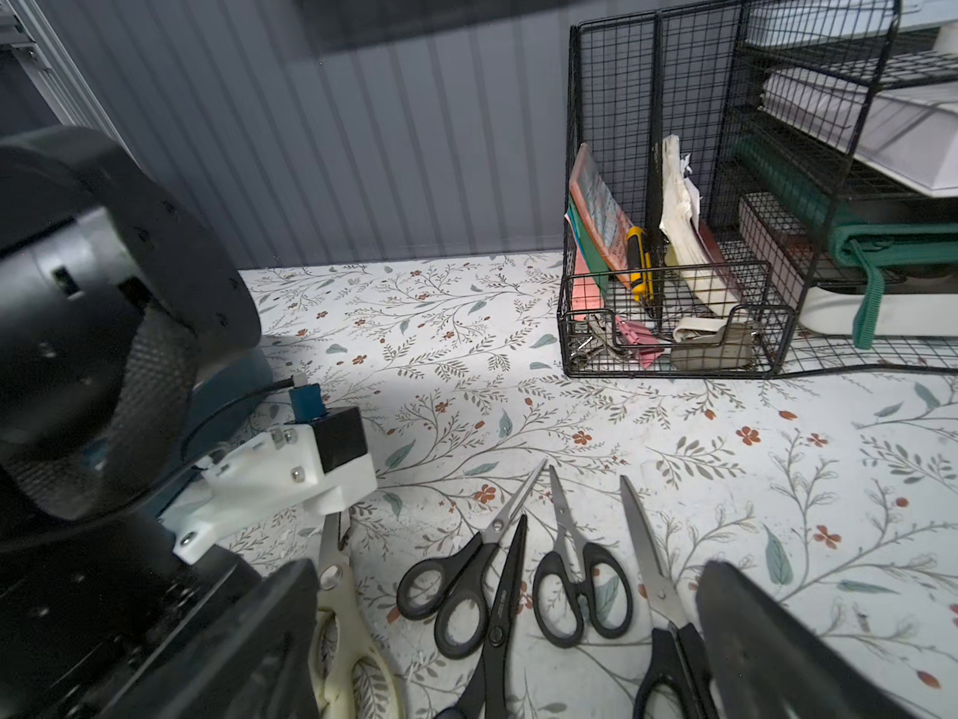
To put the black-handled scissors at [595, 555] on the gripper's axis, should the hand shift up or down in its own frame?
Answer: down
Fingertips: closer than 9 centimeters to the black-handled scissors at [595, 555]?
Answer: no
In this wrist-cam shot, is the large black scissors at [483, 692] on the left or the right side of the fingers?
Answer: left
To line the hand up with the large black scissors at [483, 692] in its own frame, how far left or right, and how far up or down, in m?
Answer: 0.016 meters to the left / 0.164 meters down
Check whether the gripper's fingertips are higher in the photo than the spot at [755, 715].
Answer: yes
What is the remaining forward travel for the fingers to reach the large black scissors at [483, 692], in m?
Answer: 0.056 meters
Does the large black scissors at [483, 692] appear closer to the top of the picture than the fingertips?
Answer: no
